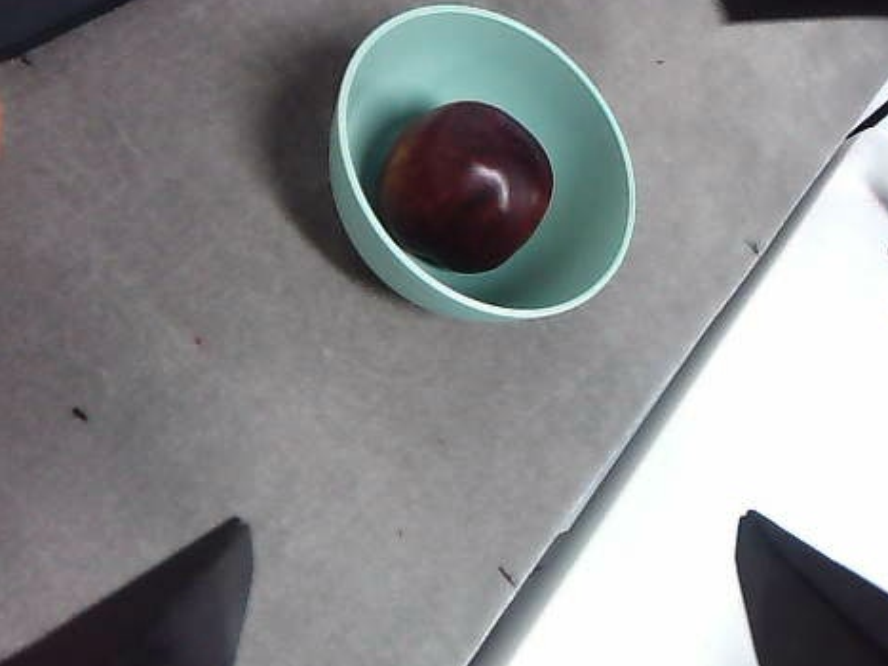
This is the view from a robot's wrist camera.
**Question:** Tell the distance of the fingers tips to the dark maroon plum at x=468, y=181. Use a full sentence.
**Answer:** From the fingertips, the distance to the dark maroon plum at x=468, y=181 comes to 197 mm.

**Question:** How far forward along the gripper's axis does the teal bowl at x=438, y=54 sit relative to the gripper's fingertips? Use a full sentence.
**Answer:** The fingertips would draw even with the teal bowl at x=438, y=54 after a forward move of 243 mm.

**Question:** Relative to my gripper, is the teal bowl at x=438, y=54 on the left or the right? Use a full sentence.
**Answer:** In the photo, the teal bowl at x=438, y=54 is found to the left of the gripper.

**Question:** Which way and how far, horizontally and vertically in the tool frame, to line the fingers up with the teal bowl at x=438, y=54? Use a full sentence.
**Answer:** In the gripper's frame, pointing the fingers straight at the teal bowl at x=438, y=54 calls for a shift of 24 mm left and 54 mm up.

